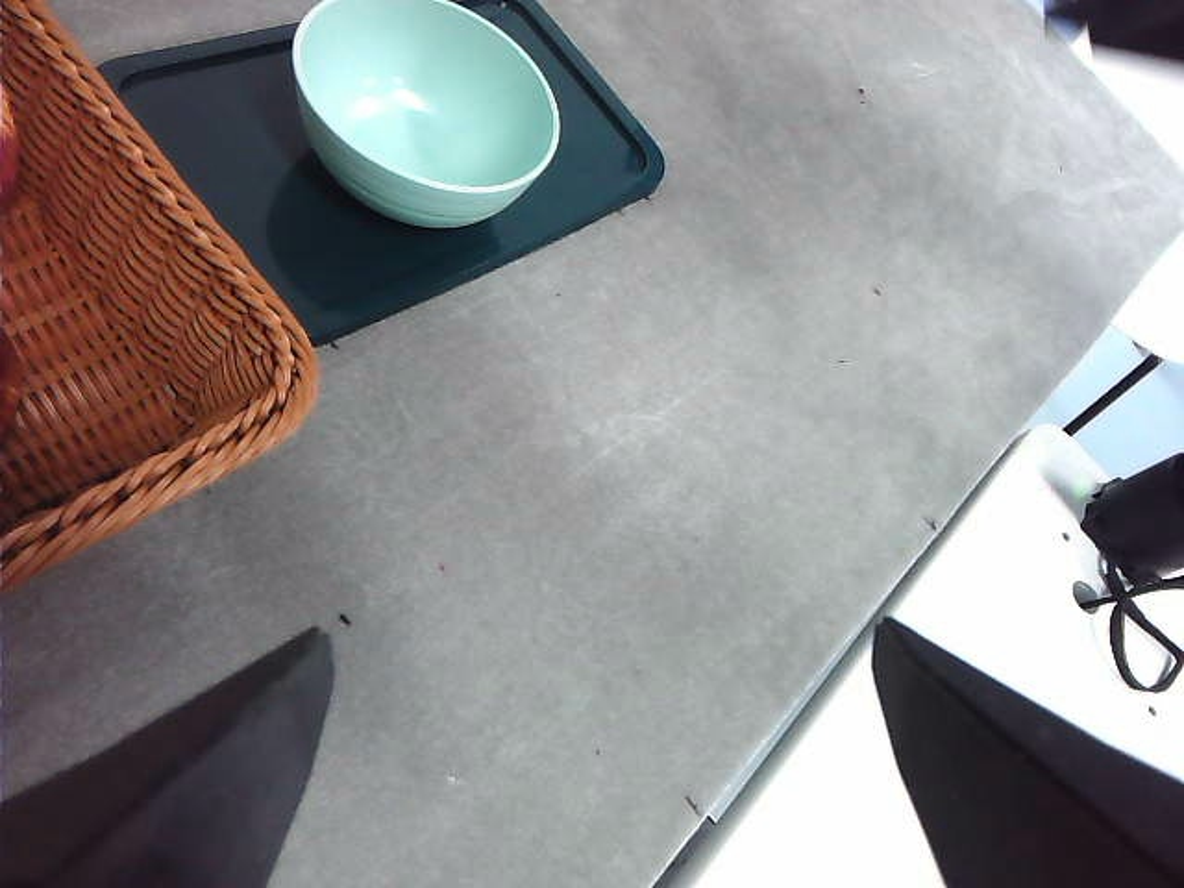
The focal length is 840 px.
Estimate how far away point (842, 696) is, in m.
0.399
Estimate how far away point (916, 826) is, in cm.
38.3
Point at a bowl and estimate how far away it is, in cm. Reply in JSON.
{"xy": [430, 111], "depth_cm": 44.0}
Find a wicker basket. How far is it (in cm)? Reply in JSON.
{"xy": [171, 369], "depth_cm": 32.0}
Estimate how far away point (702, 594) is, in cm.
39.1
